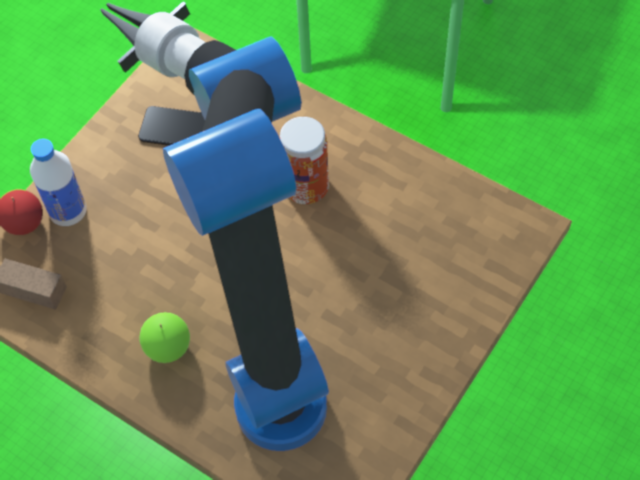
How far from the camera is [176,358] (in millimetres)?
1604

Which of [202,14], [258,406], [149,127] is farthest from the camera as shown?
[202,14]

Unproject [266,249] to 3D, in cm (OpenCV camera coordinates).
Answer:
(-5.7, 1.0, 122.9)

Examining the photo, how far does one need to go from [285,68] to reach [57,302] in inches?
22.10

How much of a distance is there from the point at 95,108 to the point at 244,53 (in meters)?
1.69

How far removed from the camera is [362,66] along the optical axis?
9.863ft

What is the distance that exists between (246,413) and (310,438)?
0.10m

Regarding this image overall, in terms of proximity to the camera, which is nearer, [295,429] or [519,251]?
[295,429]

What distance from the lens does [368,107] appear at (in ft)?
9.64

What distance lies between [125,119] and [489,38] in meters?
1.45

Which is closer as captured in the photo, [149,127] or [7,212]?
[7,212]

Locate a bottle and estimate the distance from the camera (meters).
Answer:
(56, 184), 1.655 meters

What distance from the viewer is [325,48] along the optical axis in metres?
3.04

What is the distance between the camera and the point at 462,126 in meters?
2.90

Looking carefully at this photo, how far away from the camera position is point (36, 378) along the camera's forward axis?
2.59m

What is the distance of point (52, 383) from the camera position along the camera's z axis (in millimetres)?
2580

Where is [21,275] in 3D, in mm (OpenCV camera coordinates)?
(-431, 51, 1664)

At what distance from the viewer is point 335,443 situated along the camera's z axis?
156.5 centimetres
